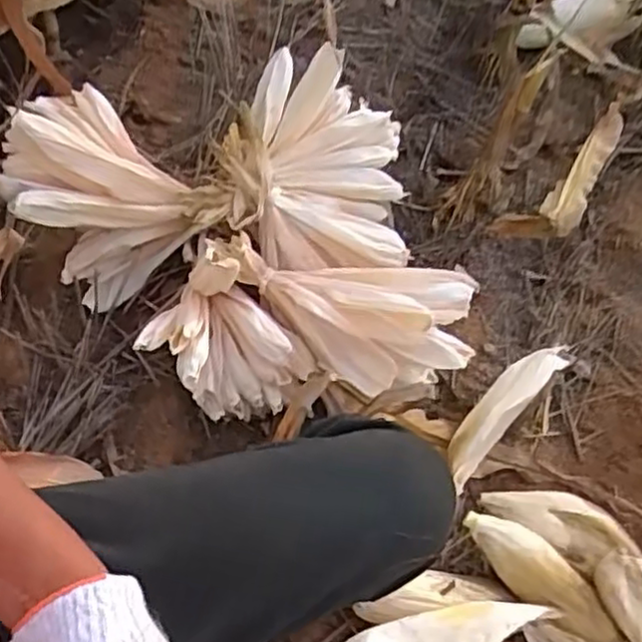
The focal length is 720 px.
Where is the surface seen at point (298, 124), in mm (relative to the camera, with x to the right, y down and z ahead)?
(-34, -226, 893)

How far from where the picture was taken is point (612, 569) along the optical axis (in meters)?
0.78

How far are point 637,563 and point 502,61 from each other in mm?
913

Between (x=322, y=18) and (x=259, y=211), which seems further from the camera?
(x=322, y=18)

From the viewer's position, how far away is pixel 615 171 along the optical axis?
126.9 cm

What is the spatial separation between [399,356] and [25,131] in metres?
0.49

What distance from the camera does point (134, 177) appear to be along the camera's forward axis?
0.87 m

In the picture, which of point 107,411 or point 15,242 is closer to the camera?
point 15,242

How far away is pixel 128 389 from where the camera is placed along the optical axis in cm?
88.9

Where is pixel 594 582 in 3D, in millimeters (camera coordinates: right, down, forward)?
(287, 284, 802)

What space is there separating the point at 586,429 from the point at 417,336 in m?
0.38

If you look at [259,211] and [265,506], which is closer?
[265,506]

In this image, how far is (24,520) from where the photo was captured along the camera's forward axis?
30.5 centimetres

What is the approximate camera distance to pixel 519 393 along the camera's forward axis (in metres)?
0.85

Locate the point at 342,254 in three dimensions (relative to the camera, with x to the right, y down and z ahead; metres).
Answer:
(0.019, -0.075, 0.900)

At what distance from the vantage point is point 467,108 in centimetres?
135.4

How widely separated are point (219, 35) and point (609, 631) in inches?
45.33

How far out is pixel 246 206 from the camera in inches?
34.75

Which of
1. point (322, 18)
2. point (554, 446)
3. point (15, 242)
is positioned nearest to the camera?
point (15, 242)

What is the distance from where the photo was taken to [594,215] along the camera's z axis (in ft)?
3.90

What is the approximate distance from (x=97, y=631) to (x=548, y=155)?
1.17 meters

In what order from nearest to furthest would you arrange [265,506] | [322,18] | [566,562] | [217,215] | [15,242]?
[265,506] → [15,242] → [566,562] → [217,215] → [322,18]

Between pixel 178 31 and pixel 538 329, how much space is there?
0.82 m
